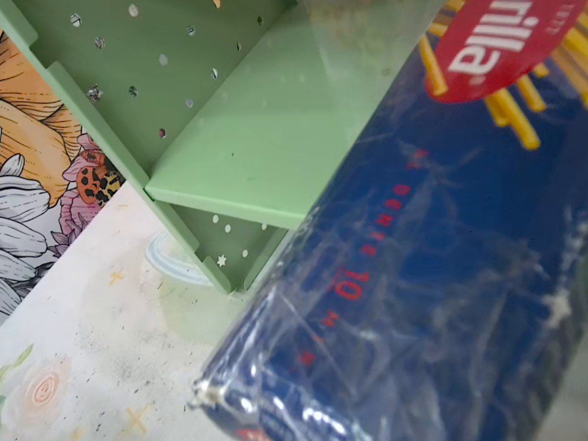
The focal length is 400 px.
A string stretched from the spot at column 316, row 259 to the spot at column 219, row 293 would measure 248 mm.
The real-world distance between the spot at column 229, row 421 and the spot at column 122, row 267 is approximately 382 mm.
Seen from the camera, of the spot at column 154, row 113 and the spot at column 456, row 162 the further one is the spot at column 154, row 113.
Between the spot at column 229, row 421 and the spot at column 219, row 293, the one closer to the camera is the spot at column 229, row 421.
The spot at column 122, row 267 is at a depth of 426 mm.
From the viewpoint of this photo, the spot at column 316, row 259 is 105 mm away.
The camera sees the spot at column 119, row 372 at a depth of 323 mm.
